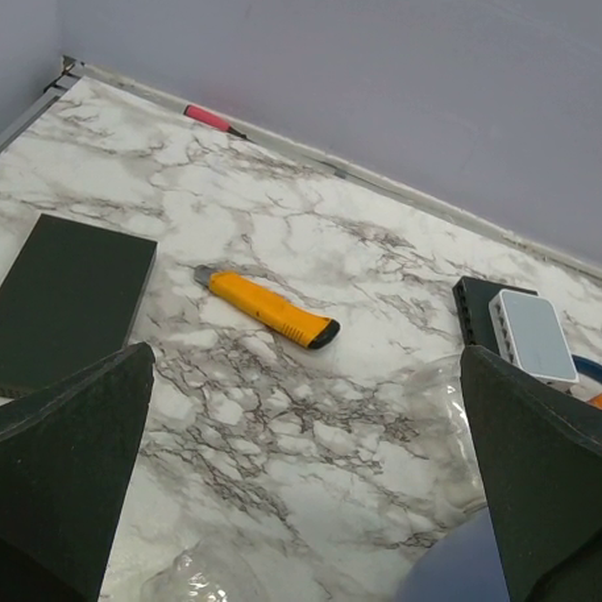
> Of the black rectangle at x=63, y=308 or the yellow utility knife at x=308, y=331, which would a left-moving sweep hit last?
the black rectangle
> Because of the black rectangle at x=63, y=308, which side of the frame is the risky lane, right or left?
left
